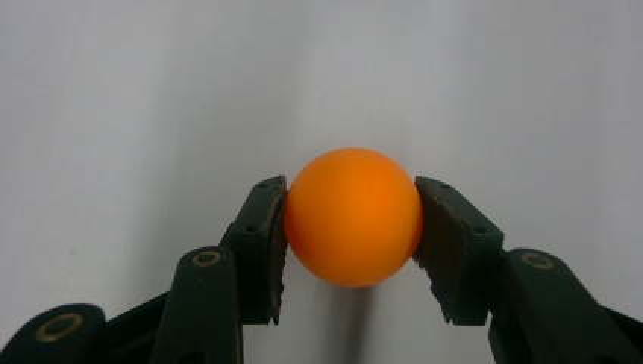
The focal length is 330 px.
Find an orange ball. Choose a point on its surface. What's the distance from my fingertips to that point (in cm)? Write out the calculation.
Where the fingertips would meet: pixel (349, 204), depth ≈ 11.4 cm
Orange ball: pixel (354, 207), depth ≈ 7.5 cm
Forward = object depth − fingertip depth = 7.5 − 11.4 = -3.9 cm
Right of the fingertips ≈ -0.2 cm
Down from the fingertips ≈ -0.2 cm
Distance = √(forward² + right² + down²) = √((-3.9)² + (-0.2)² + (-0.2)²) = 3.9 cm
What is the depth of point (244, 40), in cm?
16.4
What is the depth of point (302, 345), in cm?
14.3
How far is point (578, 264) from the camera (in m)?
0.138
